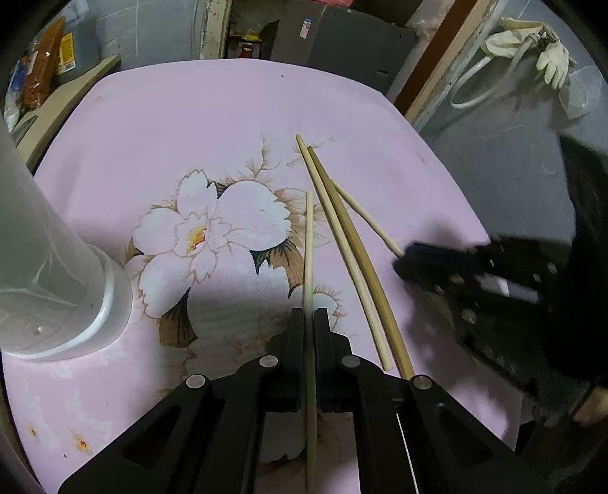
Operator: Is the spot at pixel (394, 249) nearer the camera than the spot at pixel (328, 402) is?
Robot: No.
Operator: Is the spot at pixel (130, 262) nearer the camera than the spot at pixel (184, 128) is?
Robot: Yes.
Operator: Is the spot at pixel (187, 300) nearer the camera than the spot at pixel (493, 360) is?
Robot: No.
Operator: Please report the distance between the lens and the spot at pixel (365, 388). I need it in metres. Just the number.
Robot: 0.065
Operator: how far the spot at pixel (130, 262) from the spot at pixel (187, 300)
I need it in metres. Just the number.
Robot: 0.045
